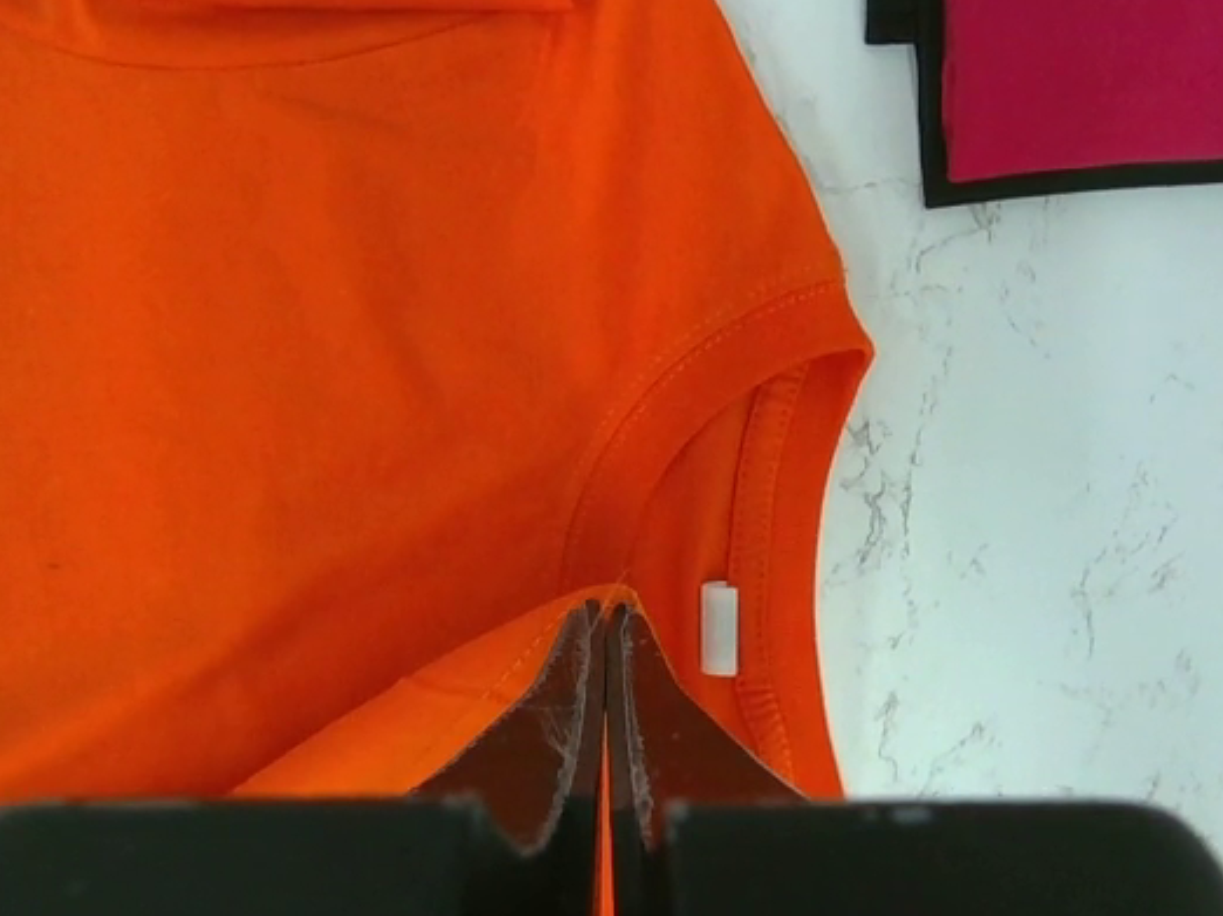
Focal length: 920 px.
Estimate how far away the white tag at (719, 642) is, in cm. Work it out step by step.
Real span ~ 2.8 cm
Edges: (719, 582), (719, 675)
Apparent span = 675 - 582 = 93 px
Depth = focal length * real span / apparent span = 920 * 2.8 / 93 = 27.7 cm
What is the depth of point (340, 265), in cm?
24.8
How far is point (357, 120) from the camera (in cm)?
24.3
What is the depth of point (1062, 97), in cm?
24.5
